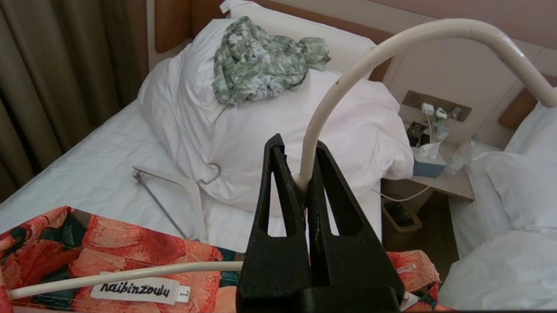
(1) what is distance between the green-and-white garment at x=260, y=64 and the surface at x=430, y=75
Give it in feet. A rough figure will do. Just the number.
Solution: 3
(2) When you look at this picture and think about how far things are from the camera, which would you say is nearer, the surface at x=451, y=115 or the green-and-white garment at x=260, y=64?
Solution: green-and-white garment at x=260, y=64
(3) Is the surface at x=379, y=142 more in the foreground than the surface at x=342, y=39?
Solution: yep
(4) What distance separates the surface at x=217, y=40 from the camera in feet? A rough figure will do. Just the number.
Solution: 3
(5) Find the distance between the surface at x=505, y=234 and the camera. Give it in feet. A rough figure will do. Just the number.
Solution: 4
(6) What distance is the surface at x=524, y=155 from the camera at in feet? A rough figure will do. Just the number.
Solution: 4
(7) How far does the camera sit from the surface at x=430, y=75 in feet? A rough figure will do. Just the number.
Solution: 5
